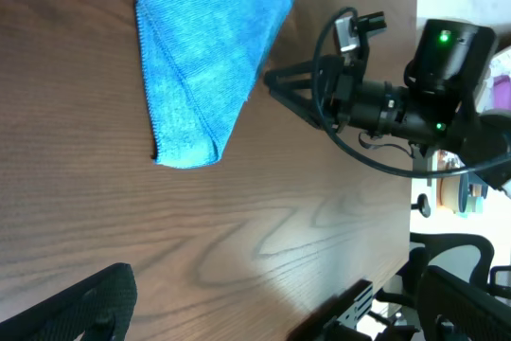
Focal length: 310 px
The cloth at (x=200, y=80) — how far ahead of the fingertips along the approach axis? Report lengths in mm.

It's 242 mm.

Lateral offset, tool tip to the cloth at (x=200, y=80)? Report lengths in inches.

Maybe 2.8 in left.

